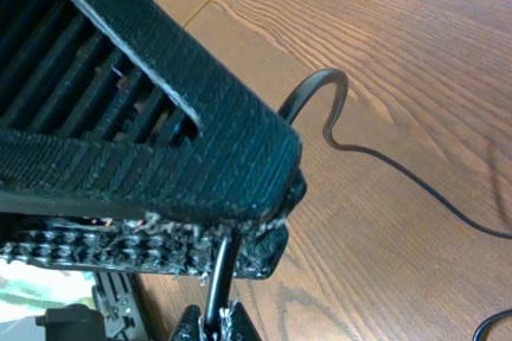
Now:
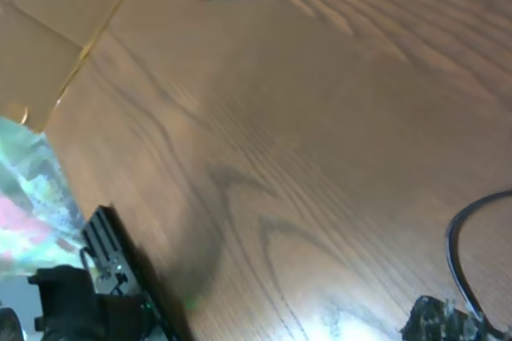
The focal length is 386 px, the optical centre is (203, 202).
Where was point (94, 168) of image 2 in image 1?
hidden
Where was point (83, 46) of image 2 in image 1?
hidden
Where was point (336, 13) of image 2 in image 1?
[376, 99]
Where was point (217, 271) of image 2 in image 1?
hidden
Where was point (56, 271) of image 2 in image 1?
[66, 312]
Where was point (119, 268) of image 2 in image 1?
[127, 311]
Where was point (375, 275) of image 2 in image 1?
out of view
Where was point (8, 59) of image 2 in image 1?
hidden
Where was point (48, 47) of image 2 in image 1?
hidden
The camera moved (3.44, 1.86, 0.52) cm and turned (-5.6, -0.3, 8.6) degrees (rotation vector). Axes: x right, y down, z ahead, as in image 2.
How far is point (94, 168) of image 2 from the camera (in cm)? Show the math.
Same point in image 1: hidden, so can't triangulate
Estimated depth ≈ 67.9 cm
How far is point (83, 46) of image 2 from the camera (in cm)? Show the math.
Same point in image 1: hidden, so can't triangulate
Estimated depth ≈ 79.5 cm
